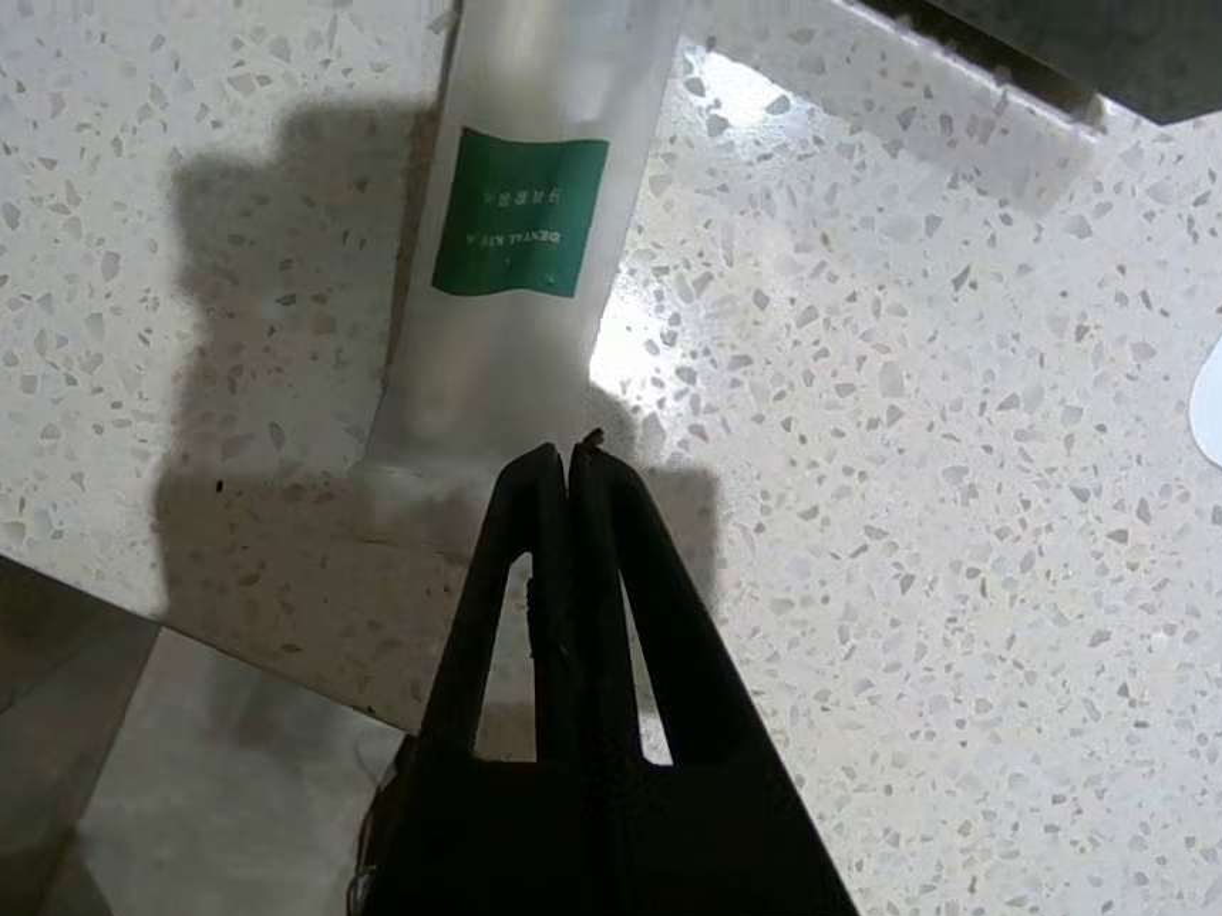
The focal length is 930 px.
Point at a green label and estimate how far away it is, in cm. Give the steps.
Location: (522, 214)
Edges: (502, 292), (535, 143)
Size in the image = √((535 − 502)² + (292 − 143)²) = 153 px
True size ≈ 2.5 cm
Depth = focal length × true size ÷ size in the image = 930 × 2.5 ÷ 153 = 15.2 cm
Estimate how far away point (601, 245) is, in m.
0.17
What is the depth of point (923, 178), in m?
0.18
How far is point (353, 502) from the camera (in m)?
0.20
